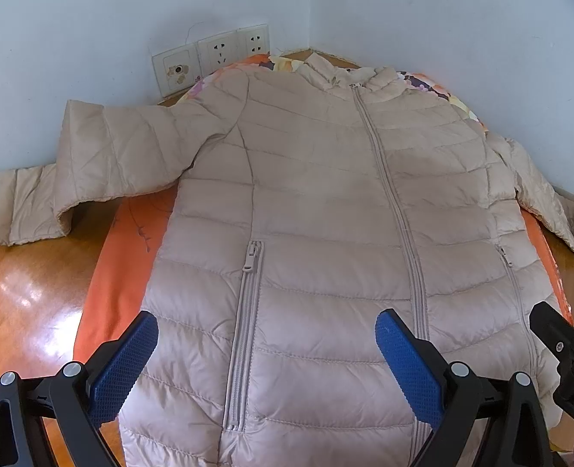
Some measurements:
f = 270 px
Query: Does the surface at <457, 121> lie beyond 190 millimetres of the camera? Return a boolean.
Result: true
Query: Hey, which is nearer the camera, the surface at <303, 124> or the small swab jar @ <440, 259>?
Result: no small swab jar in view
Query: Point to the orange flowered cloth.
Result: <116, 269>
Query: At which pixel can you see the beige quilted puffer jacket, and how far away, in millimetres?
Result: <310, 200>, 229 millimetres
